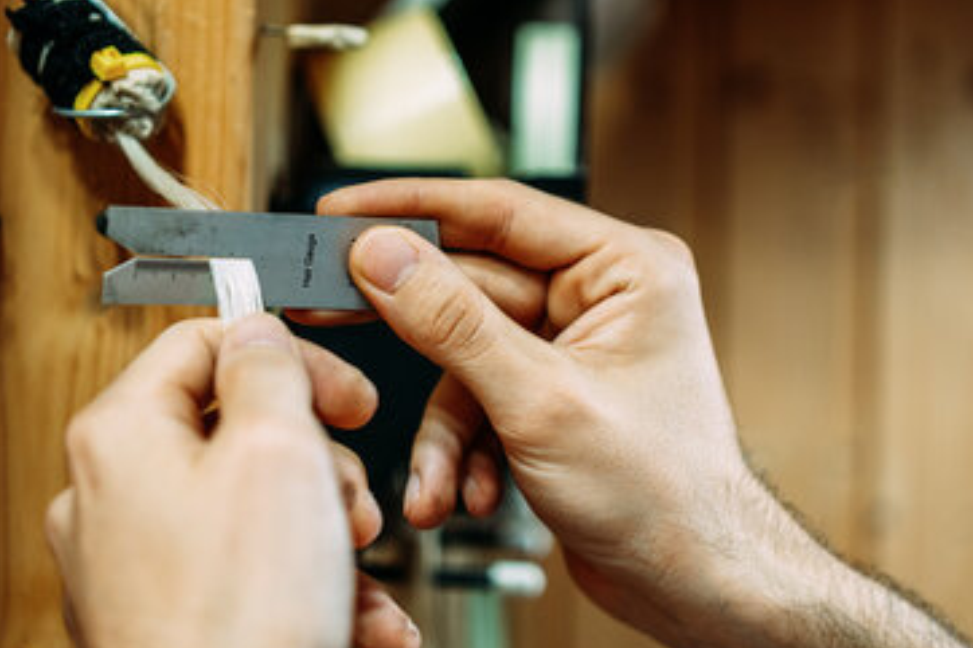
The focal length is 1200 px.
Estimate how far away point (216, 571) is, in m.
0.224
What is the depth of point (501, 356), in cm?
30.3
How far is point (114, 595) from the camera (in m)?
0.231
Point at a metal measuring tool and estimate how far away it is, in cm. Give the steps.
Location: (237, 235)
Opposite edges: (100, 232), (439, 243)
Apparent span = sqrt((439 - 100)**2 + (243 - 232)**2) = 339 px
Actual span ~ 8.0 cm
Distance from the camera = focal length * actual span / apparent span = 1200 * 8.0 / 339 = 28.3 cm
